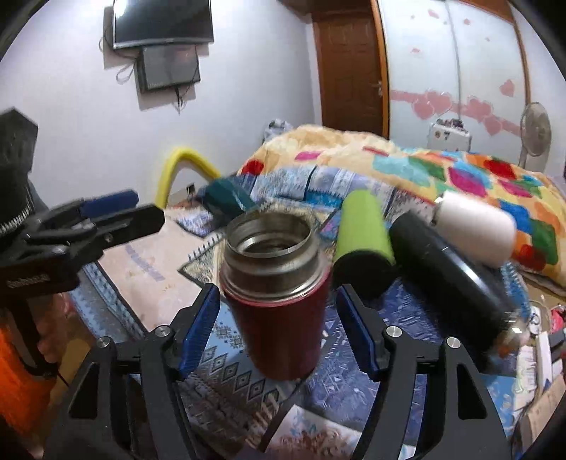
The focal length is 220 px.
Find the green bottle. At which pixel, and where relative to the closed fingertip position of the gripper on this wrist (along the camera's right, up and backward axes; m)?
(364, 241), offset (0.081, 0.030, -0.066)

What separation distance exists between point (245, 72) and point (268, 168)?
1297 millimetres

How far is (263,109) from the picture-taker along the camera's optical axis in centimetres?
173.5

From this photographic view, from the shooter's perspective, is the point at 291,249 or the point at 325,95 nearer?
the point at 291,249

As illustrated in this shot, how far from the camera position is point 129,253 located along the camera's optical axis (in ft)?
1.061

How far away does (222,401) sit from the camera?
0.144 m

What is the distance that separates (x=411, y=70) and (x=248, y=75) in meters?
1.442

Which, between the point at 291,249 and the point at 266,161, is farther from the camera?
the point at 266,161

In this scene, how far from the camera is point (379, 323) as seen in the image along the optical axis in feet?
0.254

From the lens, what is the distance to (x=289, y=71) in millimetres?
1880

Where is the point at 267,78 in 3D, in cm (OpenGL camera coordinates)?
(-9.0, 144.4, -164.5)

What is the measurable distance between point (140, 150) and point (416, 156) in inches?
51.72

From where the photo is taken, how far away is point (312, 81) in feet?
7.530

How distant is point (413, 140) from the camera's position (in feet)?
5.244

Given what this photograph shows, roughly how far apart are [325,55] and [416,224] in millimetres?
2888

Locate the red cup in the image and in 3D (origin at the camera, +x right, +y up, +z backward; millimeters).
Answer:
[281, 304], at (2, -31, -92)

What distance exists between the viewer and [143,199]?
1.090 m

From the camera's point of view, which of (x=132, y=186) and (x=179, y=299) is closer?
(x=179, y=299)

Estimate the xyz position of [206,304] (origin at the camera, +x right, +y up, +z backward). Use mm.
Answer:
(-33, -32, -94)
